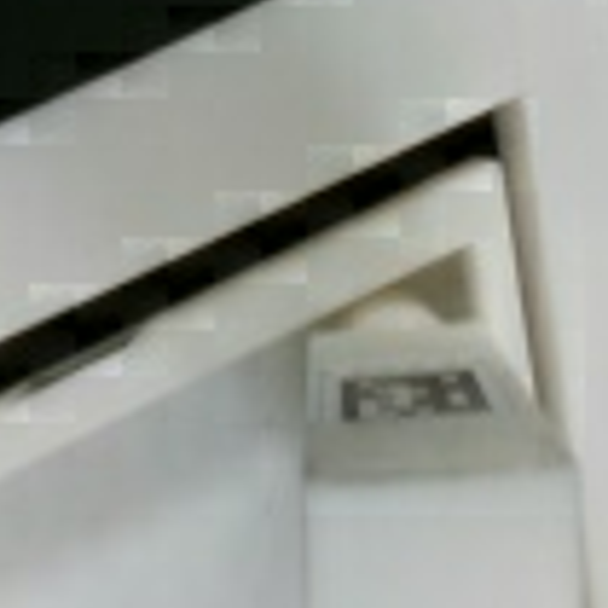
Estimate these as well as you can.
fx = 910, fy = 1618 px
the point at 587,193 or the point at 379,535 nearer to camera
the point at 379,535

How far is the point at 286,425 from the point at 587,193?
2.6 in

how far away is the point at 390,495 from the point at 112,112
3.2 in

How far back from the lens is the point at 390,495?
4.0 in

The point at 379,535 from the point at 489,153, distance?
3.2 in

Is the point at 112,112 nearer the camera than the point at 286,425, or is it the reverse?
the point at 112,112

